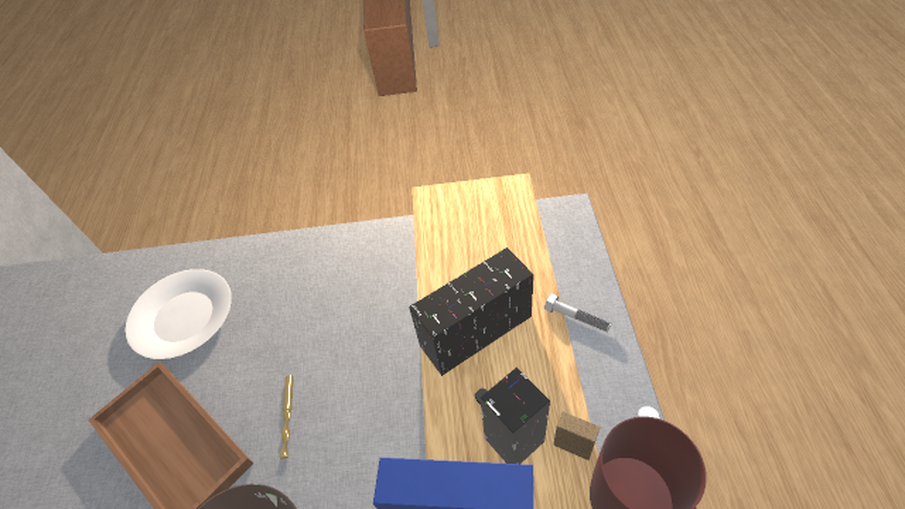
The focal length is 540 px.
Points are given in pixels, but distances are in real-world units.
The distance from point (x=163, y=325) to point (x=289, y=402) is 10 inches.
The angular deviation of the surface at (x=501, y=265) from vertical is 90 deg.
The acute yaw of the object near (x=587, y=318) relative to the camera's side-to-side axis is 31 deg.
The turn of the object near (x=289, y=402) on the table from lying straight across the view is 83 deg.
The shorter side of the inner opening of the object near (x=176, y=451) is 4 inches.
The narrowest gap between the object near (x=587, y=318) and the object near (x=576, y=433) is 6 inches.
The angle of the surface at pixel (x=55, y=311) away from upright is 90 deg.
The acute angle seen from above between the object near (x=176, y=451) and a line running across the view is 41 deg.
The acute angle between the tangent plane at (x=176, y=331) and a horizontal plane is 0 deg.
